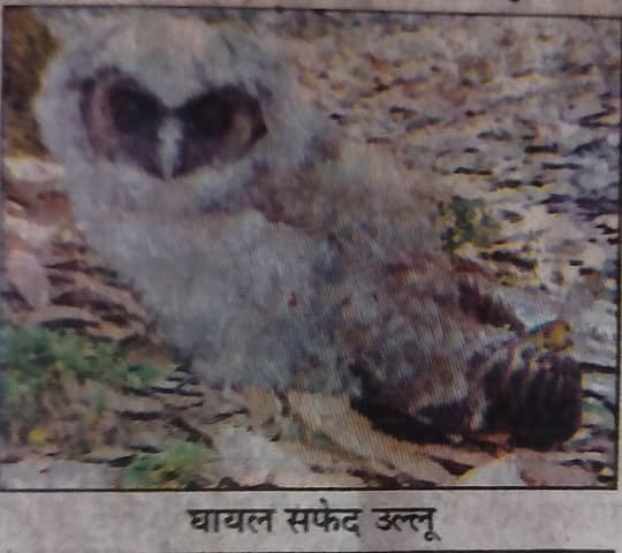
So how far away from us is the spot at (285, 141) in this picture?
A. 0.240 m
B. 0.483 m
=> B.
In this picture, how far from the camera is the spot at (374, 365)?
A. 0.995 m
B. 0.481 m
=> B.
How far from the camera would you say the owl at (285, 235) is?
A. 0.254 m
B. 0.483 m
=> B.
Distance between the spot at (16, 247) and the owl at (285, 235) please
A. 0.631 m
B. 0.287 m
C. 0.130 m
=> C.
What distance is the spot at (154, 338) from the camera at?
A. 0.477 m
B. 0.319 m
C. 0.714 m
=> A.
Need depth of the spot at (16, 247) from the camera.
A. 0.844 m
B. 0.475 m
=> B.
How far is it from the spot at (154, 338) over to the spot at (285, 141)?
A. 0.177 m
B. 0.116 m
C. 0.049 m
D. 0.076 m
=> B.
